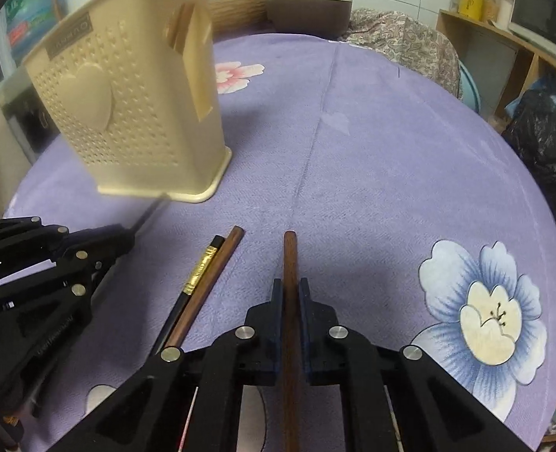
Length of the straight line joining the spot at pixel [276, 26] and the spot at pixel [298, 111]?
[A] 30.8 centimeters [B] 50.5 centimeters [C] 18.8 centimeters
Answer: [B] 50.5 centimeters
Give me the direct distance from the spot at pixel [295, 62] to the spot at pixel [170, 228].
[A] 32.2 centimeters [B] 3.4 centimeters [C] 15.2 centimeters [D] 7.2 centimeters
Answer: [A] 32.2 centimeters
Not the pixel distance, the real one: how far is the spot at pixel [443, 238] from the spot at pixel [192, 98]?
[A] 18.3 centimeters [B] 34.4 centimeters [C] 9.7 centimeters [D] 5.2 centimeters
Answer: [A] 18.3 centimeters
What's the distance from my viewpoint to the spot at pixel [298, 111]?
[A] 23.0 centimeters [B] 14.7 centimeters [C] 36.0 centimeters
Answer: [A] 23.0 centimeters
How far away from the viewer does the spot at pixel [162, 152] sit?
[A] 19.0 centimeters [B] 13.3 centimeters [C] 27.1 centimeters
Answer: [B] 13.3 centimeters
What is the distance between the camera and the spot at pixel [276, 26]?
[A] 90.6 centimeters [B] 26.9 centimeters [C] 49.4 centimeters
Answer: [C] 49.4 centimeters
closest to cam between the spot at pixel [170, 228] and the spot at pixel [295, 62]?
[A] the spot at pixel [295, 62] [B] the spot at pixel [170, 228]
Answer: [B] the spot at pixel [170, 228]
